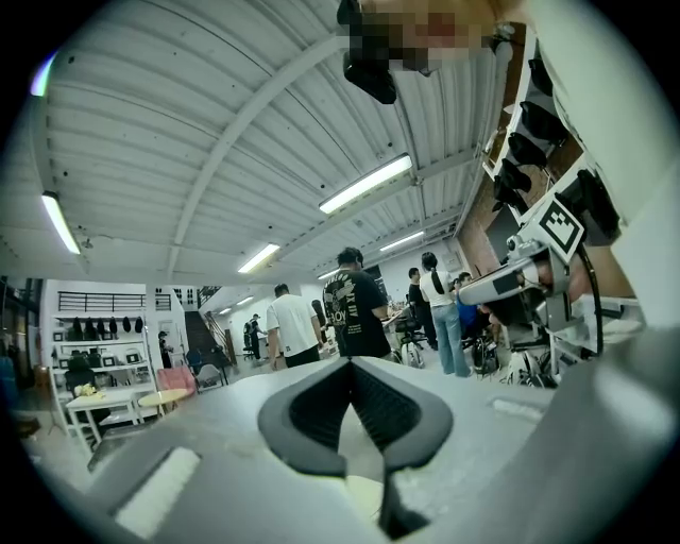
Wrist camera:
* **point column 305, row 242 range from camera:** 10.0 ft
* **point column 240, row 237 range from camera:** 8.4 ft
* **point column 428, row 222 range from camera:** 11.8 ft
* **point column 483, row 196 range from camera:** 6.6 ft
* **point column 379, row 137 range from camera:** 4.7 ft
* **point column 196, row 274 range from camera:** 10.5 ft
